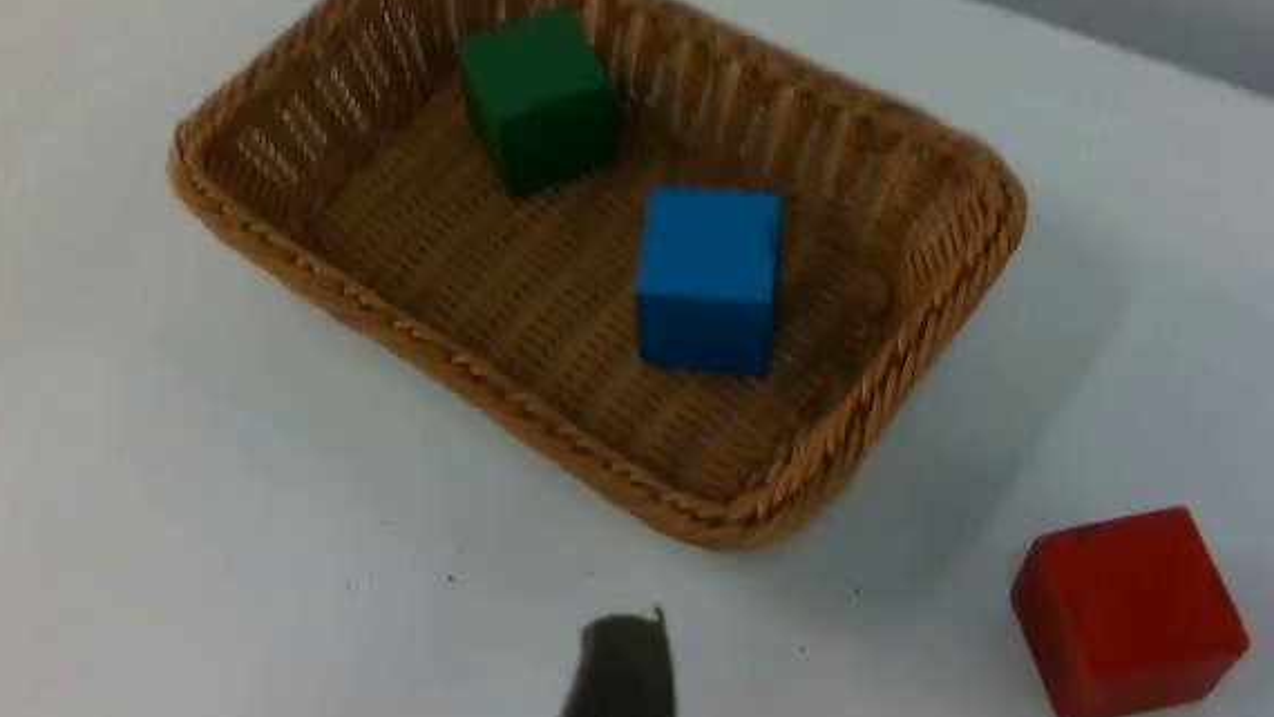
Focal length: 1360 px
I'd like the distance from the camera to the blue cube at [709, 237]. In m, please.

Roughly 0.497m.

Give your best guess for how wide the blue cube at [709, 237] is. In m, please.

Roughly 0.049m.

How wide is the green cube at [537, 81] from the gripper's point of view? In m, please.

Roughly 0.057m.

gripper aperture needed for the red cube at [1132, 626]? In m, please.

Roughly 0.063m.

